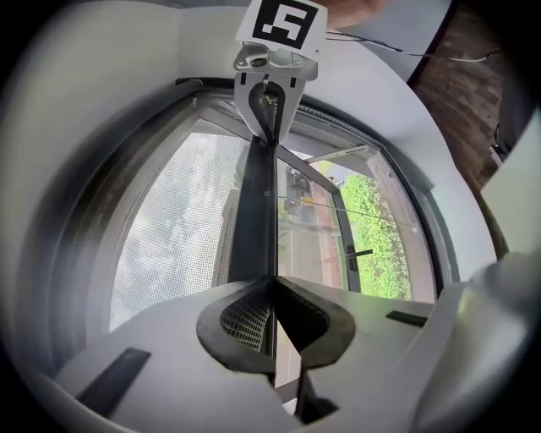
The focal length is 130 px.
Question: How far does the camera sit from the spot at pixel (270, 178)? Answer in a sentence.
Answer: The image puts the spot at pixel (270, 178) at a depth of 148 mm.

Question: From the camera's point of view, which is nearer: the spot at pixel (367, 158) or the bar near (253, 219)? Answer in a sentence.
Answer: Measured from the camera, the closer of the spot at pixel (367, 158) and the bar near (253, 219) is the bar near (253, 219).

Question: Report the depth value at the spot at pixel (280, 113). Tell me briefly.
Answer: The depth of the spot at pixel (280, 113) is 147 mm.

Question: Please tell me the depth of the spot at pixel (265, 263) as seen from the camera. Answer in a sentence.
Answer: Looking through the camera, the spot at pixel (265, 263) is about 113 mm away.

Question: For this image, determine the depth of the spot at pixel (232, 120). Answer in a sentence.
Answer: Measured from the camera, the spot at pixel (232, 120) is 373 mm away.

